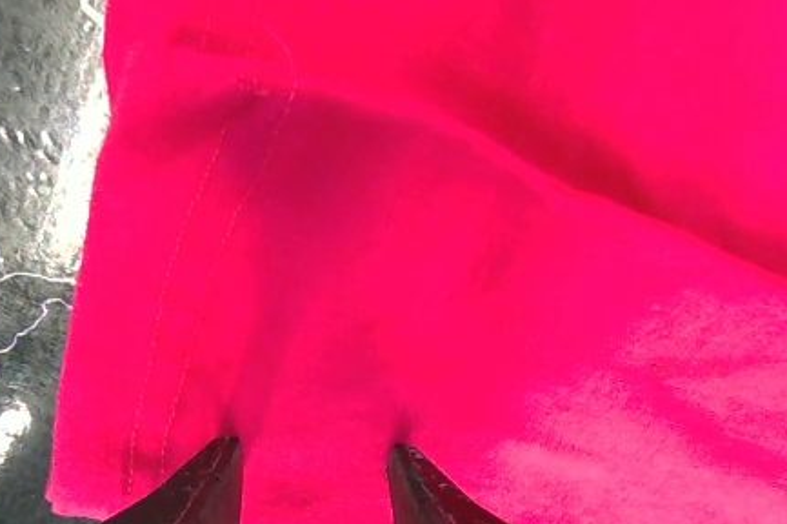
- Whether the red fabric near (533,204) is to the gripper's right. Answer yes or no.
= Yes.
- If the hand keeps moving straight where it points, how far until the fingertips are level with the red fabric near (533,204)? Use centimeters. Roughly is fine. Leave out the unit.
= 2
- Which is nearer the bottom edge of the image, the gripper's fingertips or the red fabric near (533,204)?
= The gripper's fingertips.
